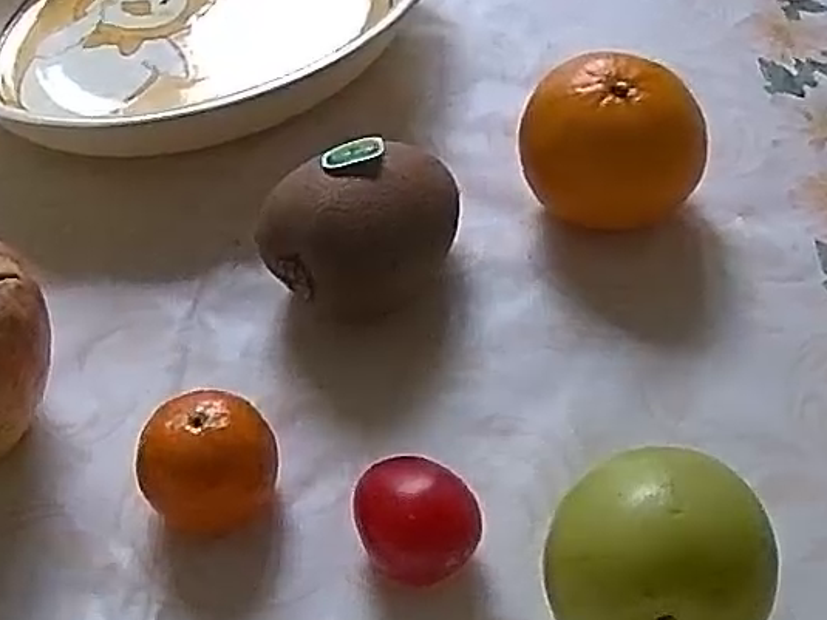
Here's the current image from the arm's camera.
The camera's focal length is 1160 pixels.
Suppose a pointer is wrongly resting on the orange near 612,139 instead of the mandarin near 206,461. To fix it, should it slide right or left in the picture?

Left.

Which direction, left or right, in the image should the orange near 612,139 be carried to place it onto the kiwi near 357,229?

Left.

Suppose this photo were printed on window glass so it reads correctly from indoors. Seen from indoors, is the kiwi near 357,229 to the left or right of the mandarin near 206,461?

Right.

For someone standing behind the camera and facing the same way, is the red fruit near 419,520 to their left or right of the green apple near 662,562?

Left.

Which half of the photo would you search to find the green apple near 662,562, left or right?

Right.

